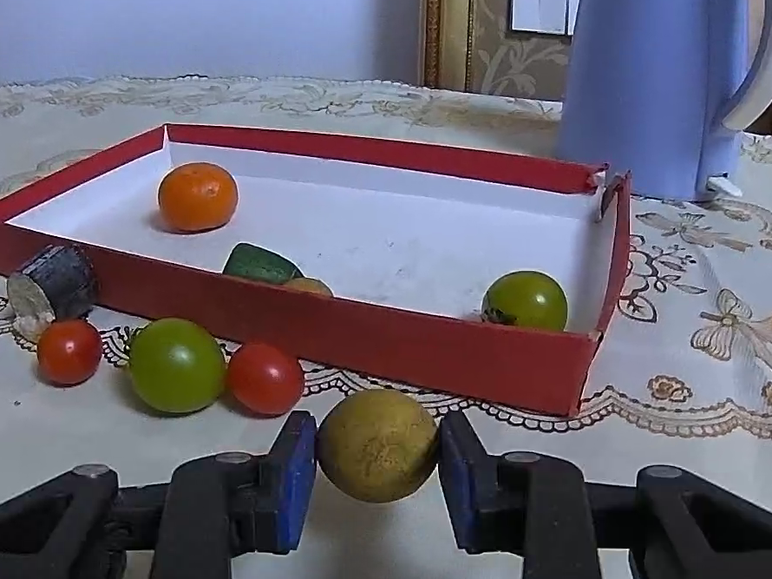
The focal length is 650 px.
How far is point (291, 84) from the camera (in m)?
0.740
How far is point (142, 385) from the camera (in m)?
0.215
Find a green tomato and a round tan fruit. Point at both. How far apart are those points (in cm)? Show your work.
Green tomato: at (173, 358), depth ≈ 21.3 cm
Round tan fruit: at (376, 447), depth ≈ 13.0 cm
Offset in the image plane ≈ 6.9 cm
Depth offset = 21.3 − 13.0 = 8.3 cm
Distance = √(offset in the image plane² + depth offset²) = √(6.9² + 8.3²) = 10.8 cm
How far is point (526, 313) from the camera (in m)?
0.242
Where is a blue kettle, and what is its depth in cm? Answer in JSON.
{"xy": [660, 102], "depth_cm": 40.9}
